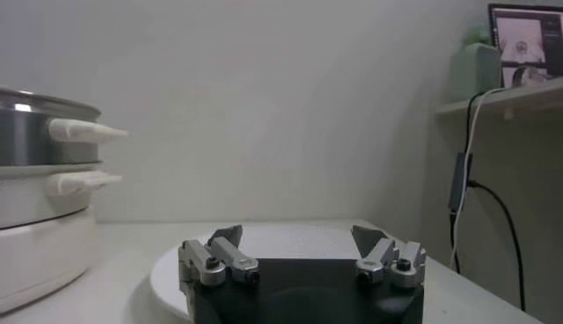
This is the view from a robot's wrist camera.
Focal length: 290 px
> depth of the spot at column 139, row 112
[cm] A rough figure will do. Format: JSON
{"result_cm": 64}
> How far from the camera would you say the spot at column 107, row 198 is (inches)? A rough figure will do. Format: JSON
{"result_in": 26}
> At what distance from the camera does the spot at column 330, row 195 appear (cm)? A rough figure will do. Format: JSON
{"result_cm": 75}
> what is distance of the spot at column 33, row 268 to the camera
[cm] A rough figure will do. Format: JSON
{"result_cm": 31}
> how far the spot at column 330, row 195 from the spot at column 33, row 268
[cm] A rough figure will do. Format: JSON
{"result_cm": 59}
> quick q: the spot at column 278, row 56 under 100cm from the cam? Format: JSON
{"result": true}
